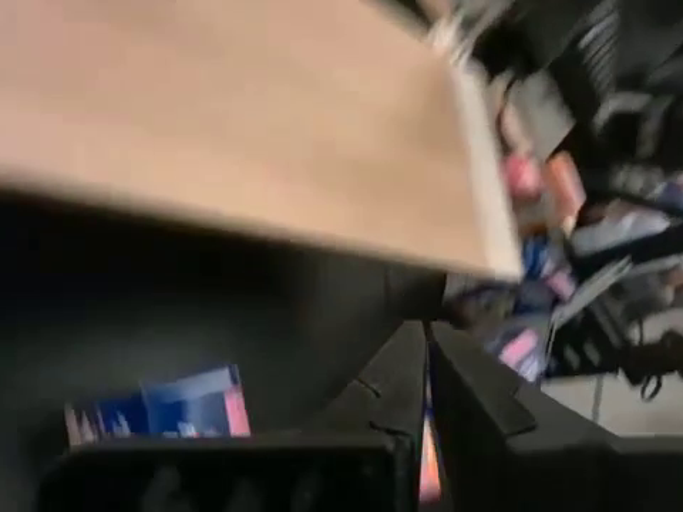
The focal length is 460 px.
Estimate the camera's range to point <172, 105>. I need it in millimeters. 191 mm
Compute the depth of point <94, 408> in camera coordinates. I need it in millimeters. 270 mm
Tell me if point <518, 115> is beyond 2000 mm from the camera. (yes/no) no
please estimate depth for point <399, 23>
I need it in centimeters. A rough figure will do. 33 cm
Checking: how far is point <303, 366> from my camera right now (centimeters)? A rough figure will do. 37 cm
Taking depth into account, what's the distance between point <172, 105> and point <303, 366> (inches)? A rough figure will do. 9 in
